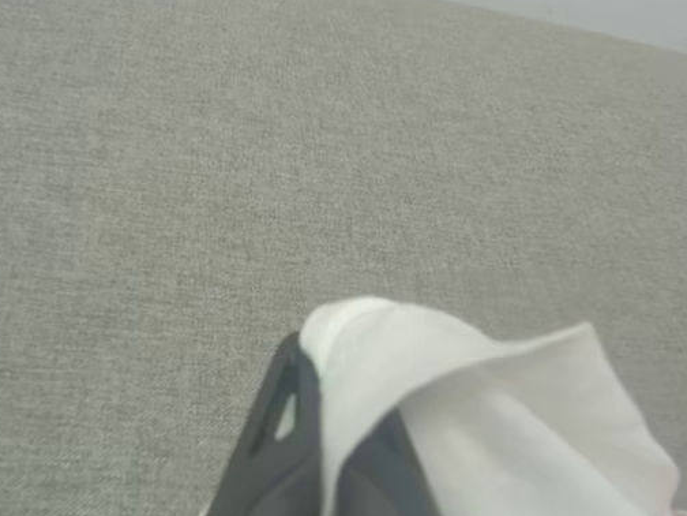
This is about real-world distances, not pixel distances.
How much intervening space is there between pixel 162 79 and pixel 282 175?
0.068 meters

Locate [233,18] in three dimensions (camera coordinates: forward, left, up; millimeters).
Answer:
(310, 50, 109)

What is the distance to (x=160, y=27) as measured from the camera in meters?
0.289

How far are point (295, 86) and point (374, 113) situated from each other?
3.4 centimetres

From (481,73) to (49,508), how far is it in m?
0.265

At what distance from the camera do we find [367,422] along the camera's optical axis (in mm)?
81

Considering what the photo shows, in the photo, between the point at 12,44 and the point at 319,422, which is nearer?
the point at 319,422

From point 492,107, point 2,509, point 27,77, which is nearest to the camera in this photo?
point 2,509

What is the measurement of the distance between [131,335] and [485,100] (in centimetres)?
19.8

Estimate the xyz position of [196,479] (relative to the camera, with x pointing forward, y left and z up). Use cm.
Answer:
(15.0, 3.4, -5.1)

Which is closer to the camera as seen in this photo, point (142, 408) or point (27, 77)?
point (142, 408)

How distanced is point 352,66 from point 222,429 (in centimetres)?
19.1

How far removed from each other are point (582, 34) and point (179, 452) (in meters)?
0.348

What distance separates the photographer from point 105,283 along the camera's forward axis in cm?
18.2

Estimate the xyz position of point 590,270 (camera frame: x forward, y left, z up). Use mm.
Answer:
(230, -85, -5)

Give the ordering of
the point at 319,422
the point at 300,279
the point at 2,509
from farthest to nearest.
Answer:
the point at 300,279 → the point at 2,509 → the point at 319,422

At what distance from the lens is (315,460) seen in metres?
0.075

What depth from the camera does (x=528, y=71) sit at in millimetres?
336

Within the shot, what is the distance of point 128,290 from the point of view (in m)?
0.182

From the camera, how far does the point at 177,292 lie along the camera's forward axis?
0.185 meters

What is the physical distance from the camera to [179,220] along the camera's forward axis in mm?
204

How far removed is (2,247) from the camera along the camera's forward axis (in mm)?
184
